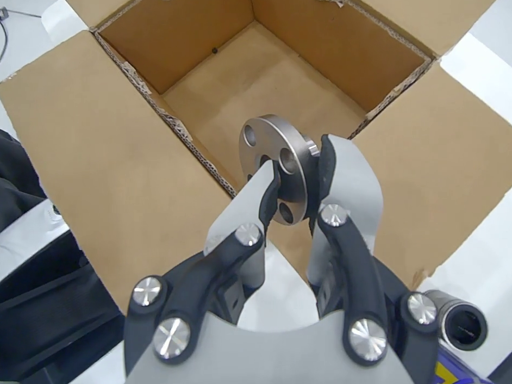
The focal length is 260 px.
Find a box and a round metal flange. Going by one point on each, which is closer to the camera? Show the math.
Box: pixel (320, 13), depth ≈ 31.9 cm
Round metal flange: pixel (269, 136), depth ≈ 13.2 cm
Depths: 13.2 < 31.9
Closer: round metal flange
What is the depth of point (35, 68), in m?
0.27
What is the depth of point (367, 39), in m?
0.29
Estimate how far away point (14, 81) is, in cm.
26.1
